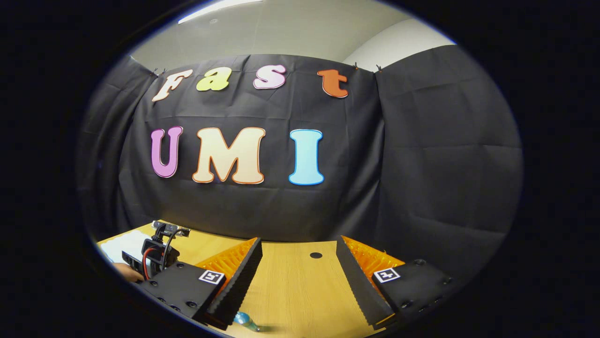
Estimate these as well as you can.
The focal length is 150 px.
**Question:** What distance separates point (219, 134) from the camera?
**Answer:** Point (219, 134) sits about 25.9 inches away.

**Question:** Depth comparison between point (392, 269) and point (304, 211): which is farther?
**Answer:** I think point (304, 211).

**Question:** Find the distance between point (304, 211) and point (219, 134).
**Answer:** It's about 24.1 inches.

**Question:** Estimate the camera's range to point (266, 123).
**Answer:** Maybe 28.2 inches.

